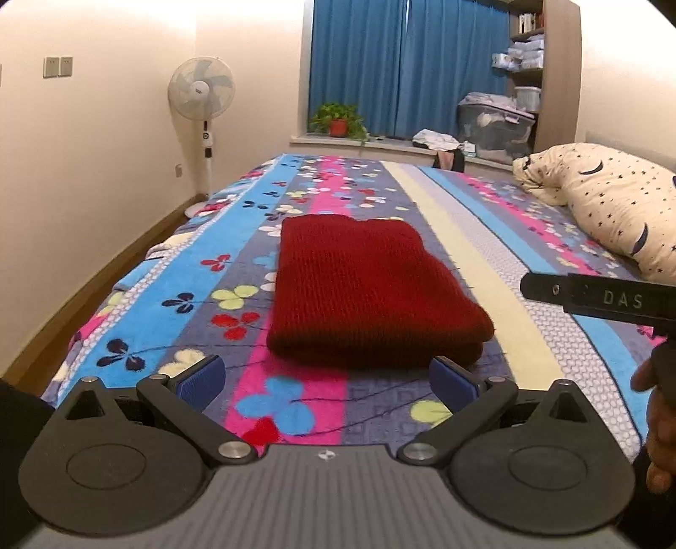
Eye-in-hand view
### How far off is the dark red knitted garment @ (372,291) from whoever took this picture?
~0.35 m

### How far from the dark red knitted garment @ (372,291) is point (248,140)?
~2.09 m

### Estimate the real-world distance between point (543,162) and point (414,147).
~1.12 m

